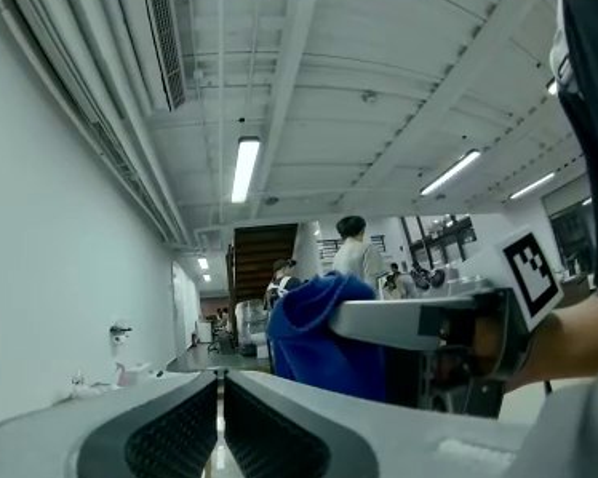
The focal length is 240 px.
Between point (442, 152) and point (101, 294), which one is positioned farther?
point (442, 152)

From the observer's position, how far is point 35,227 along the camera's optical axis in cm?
80.6

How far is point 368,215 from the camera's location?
4813 mm

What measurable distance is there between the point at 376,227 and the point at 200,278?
376.8cm

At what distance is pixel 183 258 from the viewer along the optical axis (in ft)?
13.586

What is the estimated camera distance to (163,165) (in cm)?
244.8

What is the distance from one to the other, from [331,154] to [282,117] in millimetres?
1203

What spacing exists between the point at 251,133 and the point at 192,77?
897 mm

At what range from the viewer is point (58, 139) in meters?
1.028

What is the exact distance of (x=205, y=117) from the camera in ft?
6.695

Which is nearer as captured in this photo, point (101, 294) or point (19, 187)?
point (19, 187)

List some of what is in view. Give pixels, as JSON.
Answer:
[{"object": "cloth", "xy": [322, 338]}]

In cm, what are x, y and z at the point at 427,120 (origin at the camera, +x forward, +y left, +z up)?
(263.7, -151.6, 132.0)

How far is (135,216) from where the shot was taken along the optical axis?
250.5cm

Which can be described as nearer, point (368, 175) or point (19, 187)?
point (19, 187)

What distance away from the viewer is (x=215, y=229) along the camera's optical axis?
12.904 feet

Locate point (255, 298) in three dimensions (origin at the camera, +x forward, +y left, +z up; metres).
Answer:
(4.875, 0.879, -1.235)

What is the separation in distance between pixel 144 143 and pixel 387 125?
103.83 inches
